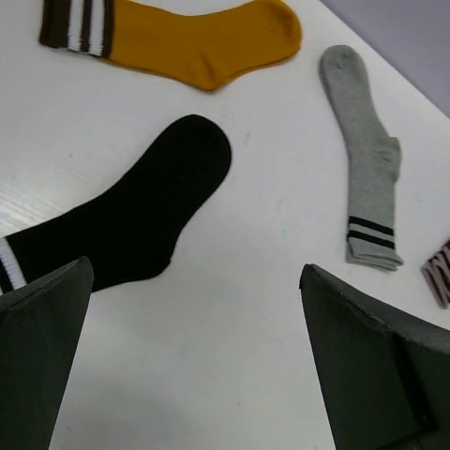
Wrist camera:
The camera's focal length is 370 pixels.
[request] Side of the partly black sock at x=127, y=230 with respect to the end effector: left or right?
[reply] left
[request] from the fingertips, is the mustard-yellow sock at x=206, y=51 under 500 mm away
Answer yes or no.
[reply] Yes.
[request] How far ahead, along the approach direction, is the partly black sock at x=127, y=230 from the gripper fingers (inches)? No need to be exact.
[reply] 5
